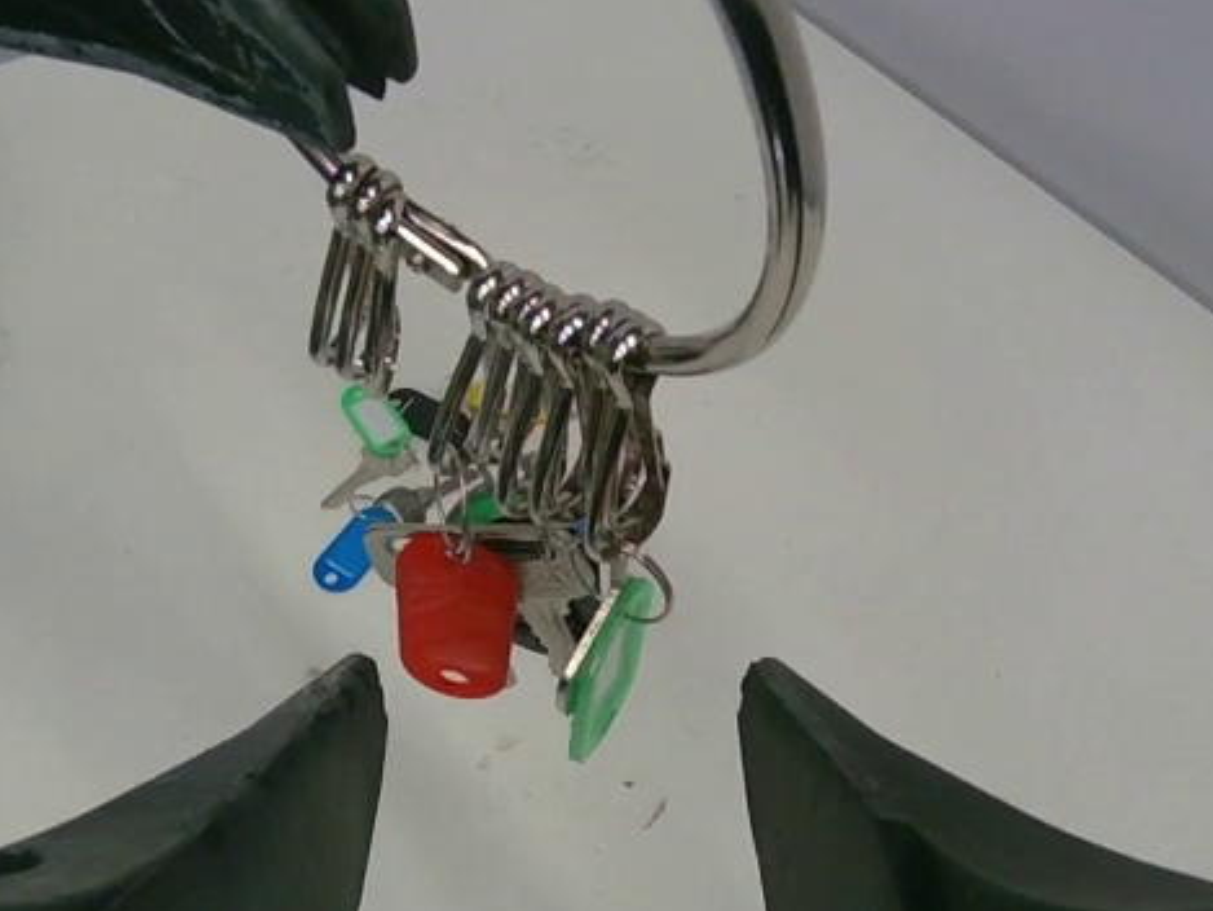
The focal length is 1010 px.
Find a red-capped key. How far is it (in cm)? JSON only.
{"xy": [456, 604], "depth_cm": 17.5}
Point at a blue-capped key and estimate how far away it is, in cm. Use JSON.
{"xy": [342, 568], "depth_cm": 45.3}
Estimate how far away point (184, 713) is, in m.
0.416
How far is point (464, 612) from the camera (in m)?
0.176
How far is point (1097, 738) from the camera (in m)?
0.444
